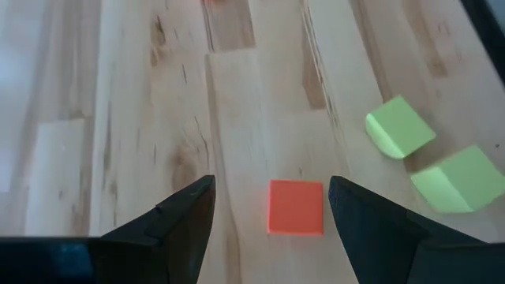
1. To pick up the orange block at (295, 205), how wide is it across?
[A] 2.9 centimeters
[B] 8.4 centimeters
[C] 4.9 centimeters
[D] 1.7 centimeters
A
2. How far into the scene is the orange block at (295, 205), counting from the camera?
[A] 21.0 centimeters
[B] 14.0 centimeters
B
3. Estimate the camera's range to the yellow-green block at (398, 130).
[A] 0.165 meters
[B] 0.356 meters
A
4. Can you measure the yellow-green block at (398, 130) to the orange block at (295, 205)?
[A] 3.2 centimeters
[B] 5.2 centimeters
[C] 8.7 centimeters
C
